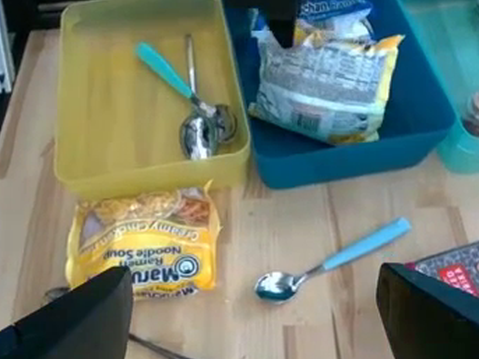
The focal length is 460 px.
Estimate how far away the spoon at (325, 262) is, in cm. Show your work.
Actual size ~ 15.2 cm
Endpoints: (258, 296), (406, 222)
Size in the image = sqrt((406 - 258)**2 + (296 - 222)**2) = 165 px
Distance = focal length * actual size / size in the image = 460 * 15.2 / 165 = 42.4 cm
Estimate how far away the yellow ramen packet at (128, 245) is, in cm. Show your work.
Actual size ~ 13.6 cm
Endpoints: (67, 250), (215, 240)
Size in the image = sqrt((215 - 67)**2 + (250 - 240)**2) = 148 px
Distance = focal length * actual size / size in the image = 460 * 13.6 / 148 = 42.3 cm
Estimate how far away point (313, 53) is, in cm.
41.7
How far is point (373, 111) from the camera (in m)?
0.441
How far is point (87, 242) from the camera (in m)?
0.409
